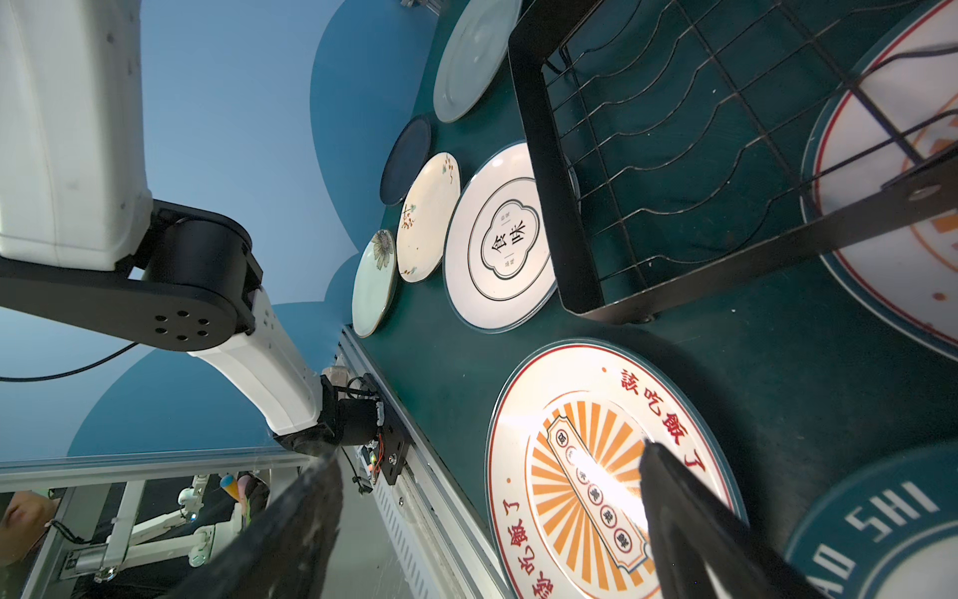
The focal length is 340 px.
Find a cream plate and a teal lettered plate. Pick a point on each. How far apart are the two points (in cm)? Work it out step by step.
Cream plate: pixel (430, 198), depth ≈ 55.6 cm
Teal lettered plate: pixel (873, 545), depth ≈ 14.4 cm
Difference in the image plane ≈ 33.8 cm
Depth difference = 55.6 - 14.4 = 41.2 cm
Straight-line distance = sqrt(difference in the image plane^2 + depth difference^2) = sqrt(33.8^2 + 41.2^2) = 53.3 cm
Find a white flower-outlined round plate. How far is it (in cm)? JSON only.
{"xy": [497, 260], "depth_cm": 38.5}
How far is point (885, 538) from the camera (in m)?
0.143
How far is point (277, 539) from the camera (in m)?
0.073
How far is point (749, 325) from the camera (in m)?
0.199
